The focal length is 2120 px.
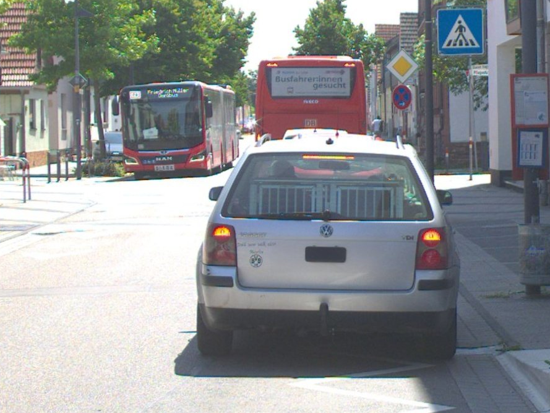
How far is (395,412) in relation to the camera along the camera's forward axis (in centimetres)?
1130

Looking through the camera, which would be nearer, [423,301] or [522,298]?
[423,301]

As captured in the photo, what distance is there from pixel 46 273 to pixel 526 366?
924 centimetres

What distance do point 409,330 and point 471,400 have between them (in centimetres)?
144

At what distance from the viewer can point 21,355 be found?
1417 cm

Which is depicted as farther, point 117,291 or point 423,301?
point 117,291

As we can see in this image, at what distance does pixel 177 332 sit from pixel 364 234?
288 centimetres

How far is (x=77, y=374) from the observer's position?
13.0 meters

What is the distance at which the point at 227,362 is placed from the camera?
1386 cm

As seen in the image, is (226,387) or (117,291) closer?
(226,387)

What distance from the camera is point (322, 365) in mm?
13470

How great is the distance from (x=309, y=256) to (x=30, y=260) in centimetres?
1184

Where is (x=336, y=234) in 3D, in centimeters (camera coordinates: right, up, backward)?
(38, -17, -1311)

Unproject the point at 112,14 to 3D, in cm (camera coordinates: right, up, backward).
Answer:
(-555, 650, -7225)

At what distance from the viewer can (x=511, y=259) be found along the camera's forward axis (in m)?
23.5

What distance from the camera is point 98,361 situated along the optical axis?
1367 cm

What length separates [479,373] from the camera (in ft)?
43.5

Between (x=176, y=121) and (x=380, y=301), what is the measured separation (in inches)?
2043

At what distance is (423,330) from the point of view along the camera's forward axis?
43.4 ft

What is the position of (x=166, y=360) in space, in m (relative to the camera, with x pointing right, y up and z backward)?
(-0.70, -0.99, -13.75)

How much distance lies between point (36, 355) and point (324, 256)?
2241mm
